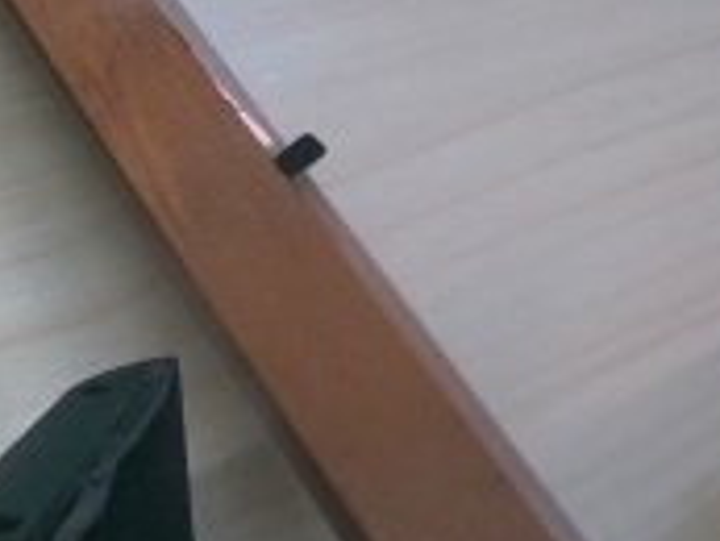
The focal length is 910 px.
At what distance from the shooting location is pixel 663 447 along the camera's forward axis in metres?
0.150

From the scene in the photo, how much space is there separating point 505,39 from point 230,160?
0.334 ft

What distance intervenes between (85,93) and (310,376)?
0.136ft

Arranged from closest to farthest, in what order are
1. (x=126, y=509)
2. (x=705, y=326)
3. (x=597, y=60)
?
(x=126, y=509)
(x=705, y=326)
(x=597, y=60)

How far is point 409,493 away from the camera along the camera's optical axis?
0.081 meters

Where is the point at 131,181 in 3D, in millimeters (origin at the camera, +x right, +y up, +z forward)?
(-23, 9, 96)

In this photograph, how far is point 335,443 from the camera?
82 millimetres

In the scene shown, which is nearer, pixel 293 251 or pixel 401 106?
pixel 293 251

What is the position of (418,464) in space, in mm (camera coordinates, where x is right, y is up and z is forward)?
(5, -18, 83)

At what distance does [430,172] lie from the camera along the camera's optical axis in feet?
0.535

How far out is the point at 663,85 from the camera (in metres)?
0.192

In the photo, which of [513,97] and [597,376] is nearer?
[597,376]

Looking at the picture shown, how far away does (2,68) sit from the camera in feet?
0.488

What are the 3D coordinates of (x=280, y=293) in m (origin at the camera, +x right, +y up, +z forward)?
(-0.008, -0.002, 0.090)

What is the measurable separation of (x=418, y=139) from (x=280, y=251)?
7.8 cm

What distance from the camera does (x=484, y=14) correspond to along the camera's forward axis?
18.6cm

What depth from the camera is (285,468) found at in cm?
13.0

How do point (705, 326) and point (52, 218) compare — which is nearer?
point (52, 218)

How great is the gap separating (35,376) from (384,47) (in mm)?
89

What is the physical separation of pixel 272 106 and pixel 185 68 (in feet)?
0.181

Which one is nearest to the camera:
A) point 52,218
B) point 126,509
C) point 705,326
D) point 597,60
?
point 126,509

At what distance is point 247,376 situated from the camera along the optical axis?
8.7 centimetres

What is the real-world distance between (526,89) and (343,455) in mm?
116
